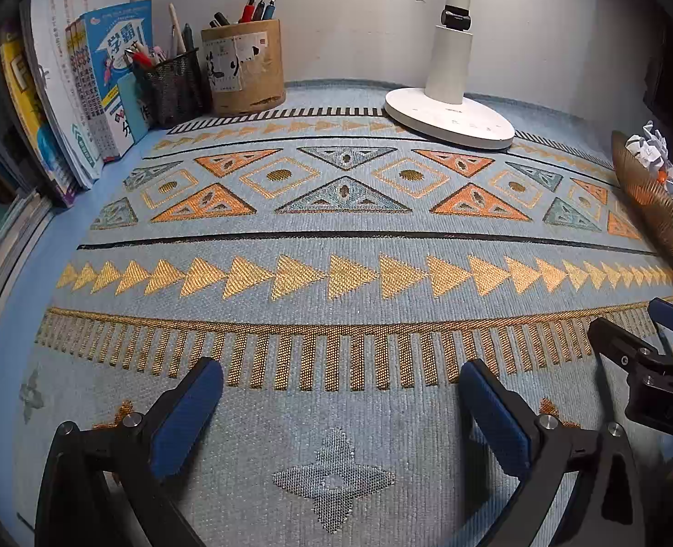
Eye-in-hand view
1. Range to the spot at (359, 355)?
(A) 0.118 metres (B) 0.049 metres (C) 0.076 metres
A
2. Tell me how far into the scene the spot at (402, 349) sits, measured from the camera.
(A) 0.119 metres (B) 0.180 metres
A
3. Work out whether the spot at (444, 464) or the spot at (193, 177) is the more distant one.
(A) the spot at (193, 177) (B) the spot at (444, 464)
A
4. From this vantage point, how far off is the spot at (284, 274)?
(A) 0.144 metres (B) 0.088 metres
A
5. Does the spot at (554, 434) lie farther from the camera than the spot at (493, 175)?
(A) Yes (B) No
B
6. Taking depth into account, what's the distance between the spot at (402, 349) and the spot at (493, 175)?
(A) 0.185 metres (B) 0.086 metres
A
7. If you measured straight from the spot at (284, 274) to the spot at (359, 355) with a ruler, what would you get?
(A) 0.105 metres (B) 0.058 metres
B
